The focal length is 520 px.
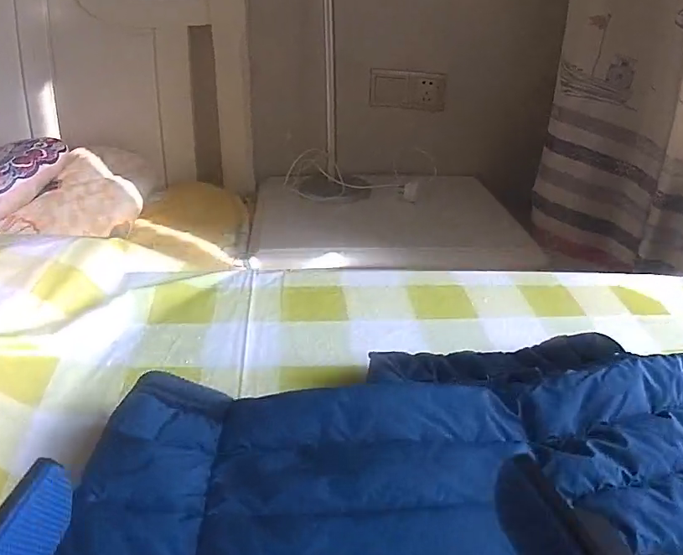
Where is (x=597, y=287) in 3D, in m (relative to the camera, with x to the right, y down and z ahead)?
(0.271, 0.007, 0.500)

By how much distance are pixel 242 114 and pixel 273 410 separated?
0.909 meters

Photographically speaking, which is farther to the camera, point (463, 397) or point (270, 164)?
point (270, 164)

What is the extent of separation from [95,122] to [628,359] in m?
1.111

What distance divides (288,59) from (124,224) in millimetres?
499

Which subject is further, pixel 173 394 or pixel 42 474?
pixel 173 394

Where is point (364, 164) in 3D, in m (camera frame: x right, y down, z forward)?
(0.055, -0.260, 1.177)

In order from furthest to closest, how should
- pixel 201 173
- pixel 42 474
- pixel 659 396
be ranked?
pixel 201 173 > pixel 659 396 > pixel 42 474

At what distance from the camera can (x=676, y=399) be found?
26.9 centimetres

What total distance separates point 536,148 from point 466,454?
44.06 inches

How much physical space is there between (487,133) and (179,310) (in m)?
0.962

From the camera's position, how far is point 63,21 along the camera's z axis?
90.7 cm

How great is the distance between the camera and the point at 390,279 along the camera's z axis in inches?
19.36

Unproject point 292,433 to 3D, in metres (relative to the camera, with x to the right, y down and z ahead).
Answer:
(-0.024, 0.078, 0.250)

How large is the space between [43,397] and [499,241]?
0.794 m

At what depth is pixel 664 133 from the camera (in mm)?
732

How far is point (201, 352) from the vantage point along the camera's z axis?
38.6 cm

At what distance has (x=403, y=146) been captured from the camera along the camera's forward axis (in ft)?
3.831

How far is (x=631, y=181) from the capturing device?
85.0cm

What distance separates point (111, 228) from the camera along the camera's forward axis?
841 millimetres

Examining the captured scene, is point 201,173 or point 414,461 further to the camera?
point 201,173

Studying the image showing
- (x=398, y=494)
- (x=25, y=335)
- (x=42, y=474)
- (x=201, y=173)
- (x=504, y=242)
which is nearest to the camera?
(x=42, y=474)

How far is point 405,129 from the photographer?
3.773ft
